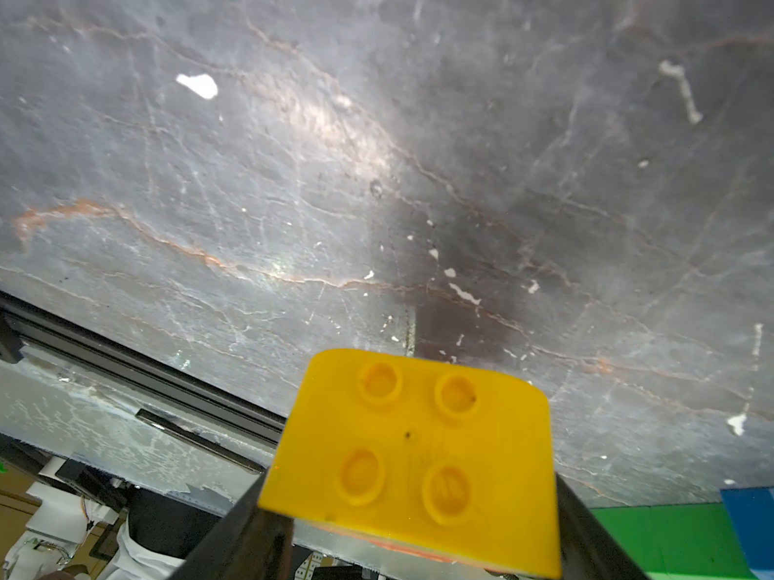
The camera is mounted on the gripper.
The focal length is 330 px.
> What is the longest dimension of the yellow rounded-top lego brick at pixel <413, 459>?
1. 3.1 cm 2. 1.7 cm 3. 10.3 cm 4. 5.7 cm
4
